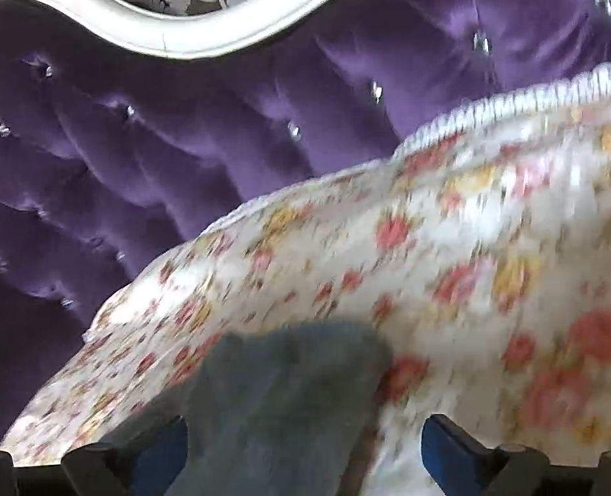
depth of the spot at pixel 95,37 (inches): 17.5
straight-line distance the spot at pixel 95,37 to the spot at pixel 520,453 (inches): 20.6
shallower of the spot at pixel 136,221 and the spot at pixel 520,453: spot at pixel 520,453
